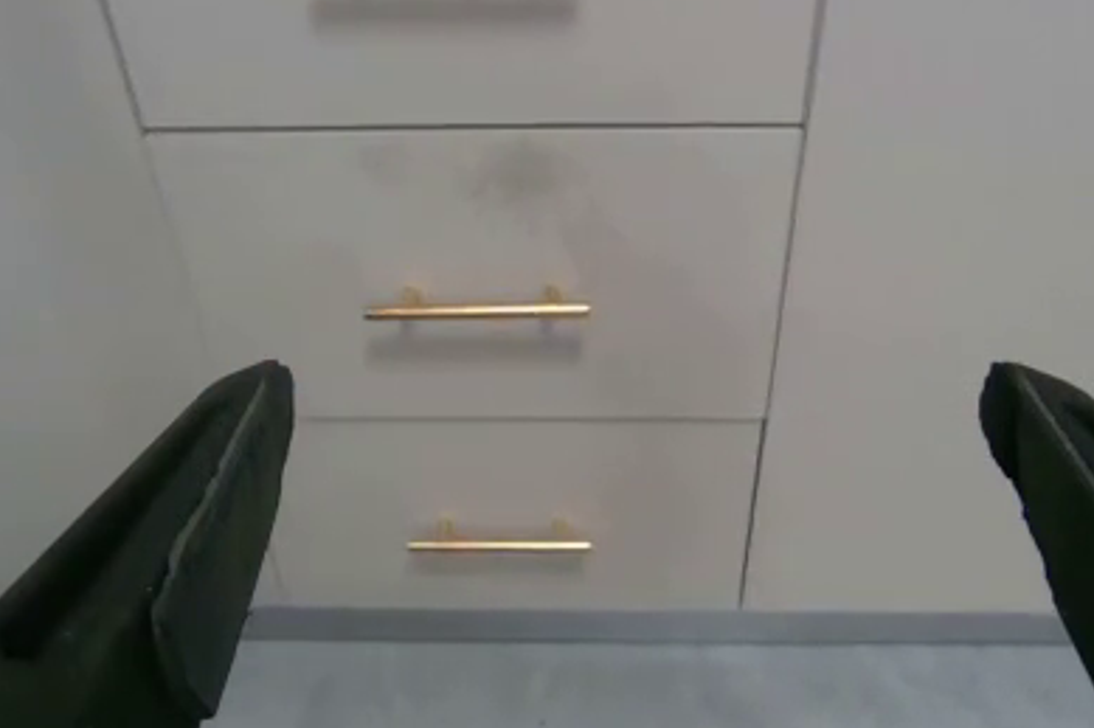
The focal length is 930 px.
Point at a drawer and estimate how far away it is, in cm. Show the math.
Position in the image: (645, 26)
Opposite edges: (113, 15), (811, 15)
Apparent size = 811 − 113 = 698 px
Real size ≈ 38.0 cm
Distance = focal length × real size ÷ apparent size = 930 × 38.0 ÷ 698 = 50.6 cm
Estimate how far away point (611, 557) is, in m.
0.759
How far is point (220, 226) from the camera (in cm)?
58.0
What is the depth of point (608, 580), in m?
0.778
